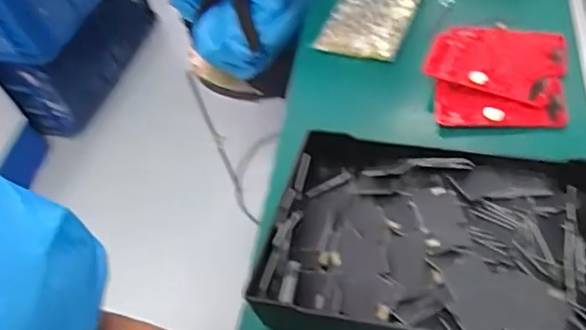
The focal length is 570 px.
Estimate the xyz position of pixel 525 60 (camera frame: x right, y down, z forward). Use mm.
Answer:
(236, -107, 550)

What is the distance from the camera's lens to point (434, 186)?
0.436 m

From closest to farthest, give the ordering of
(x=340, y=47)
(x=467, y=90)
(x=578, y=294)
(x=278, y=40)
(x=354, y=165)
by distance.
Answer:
(x=578, y=294), (x=354, y=165), (x=467, y=90), (x=340, y=47), (x=278, y=40)

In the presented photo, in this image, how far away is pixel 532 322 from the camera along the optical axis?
34.7cm

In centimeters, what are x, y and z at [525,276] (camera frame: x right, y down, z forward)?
(16.1, 7.6, 36.7)

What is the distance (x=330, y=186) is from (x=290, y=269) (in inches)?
3.55

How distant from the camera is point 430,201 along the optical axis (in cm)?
43.0

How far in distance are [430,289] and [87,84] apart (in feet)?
4.684

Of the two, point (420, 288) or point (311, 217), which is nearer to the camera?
point (420, 288)

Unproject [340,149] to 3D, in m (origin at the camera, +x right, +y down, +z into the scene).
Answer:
(0.043, -0.012, 0.483)

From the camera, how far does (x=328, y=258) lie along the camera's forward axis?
421 millimetres

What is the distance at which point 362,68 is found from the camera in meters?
0.629

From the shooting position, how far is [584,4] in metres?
0.629

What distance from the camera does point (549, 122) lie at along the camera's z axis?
50.7 centimetres

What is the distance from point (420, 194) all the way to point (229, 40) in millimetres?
538

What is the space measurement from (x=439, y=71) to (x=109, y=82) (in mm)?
1344

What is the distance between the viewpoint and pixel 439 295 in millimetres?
379

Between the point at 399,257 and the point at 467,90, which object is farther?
the point at 467,90

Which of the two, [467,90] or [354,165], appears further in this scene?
[467,90]

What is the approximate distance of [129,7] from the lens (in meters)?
1.687

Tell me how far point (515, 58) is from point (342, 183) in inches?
9.32

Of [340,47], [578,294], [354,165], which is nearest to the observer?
[578,294]

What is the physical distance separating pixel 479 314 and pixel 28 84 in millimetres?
1439
